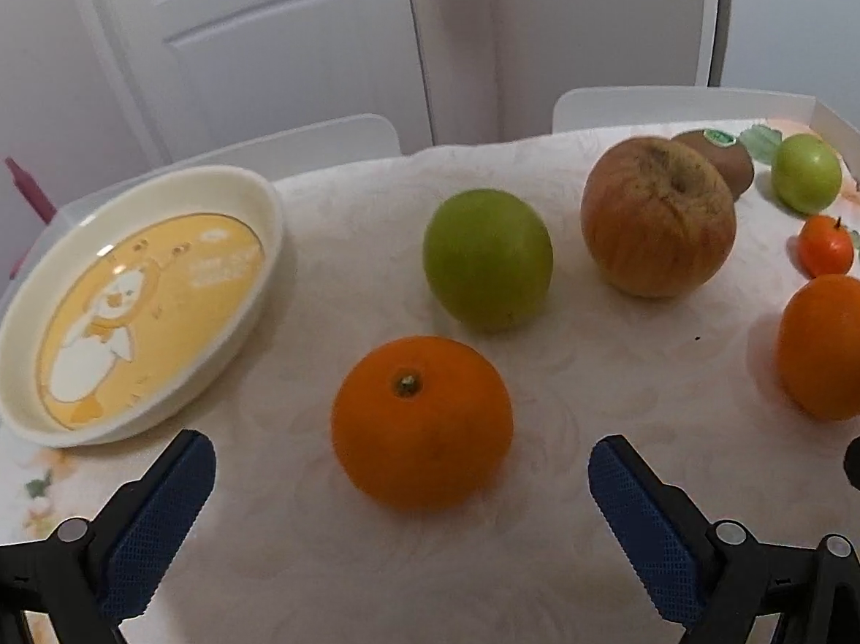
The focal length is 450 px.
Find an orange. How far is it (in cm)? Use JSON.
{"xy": [420, 423], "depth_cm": 11.9}
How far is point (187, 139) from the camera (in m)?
1.088
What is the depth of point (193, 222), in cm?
26.8
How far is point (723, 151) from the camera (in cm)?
19.7
